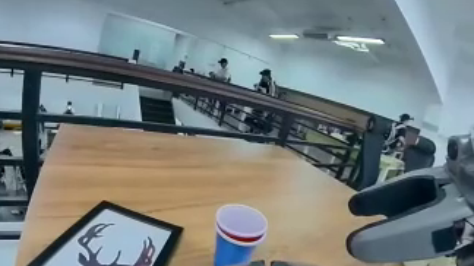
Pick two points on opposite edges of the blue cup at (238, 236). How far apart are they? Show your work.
Physical span ≈ 6.7 cm
Opposite edges: (215, 236), (265, 236)
Span in the image = 265 - 215 = 50 px
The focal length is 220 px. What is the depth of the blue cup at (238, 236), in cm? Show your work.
Distance from the camera = focal length * physical span / span in the image = 220 * 6.7 / 50 = 29.5 cm
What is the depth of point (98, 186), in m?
0.381
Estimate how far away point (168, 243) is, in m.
0.312
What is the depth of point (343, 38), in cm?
496.2
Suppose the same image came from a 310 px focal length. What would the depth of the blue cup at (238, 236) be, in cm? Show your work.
Distance from the camera = focal length * physical span / span in the image = 310 * 6.7 / 50 = 41.5 cm
